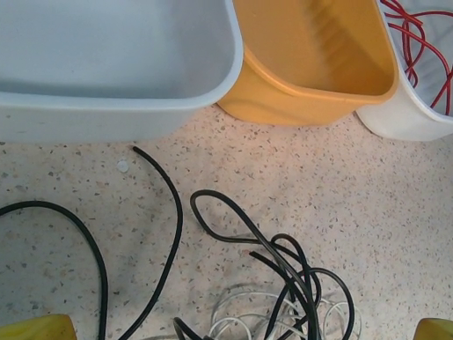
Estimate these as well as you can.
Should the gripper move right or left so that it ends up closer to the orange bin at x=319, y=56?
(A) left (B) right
B
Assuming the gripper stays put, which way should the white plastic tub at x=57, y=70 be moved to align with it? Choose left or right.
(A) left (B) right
B
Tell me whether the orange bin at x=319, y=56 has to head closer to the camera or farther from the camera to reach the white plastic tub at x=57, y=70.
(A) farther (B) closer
B
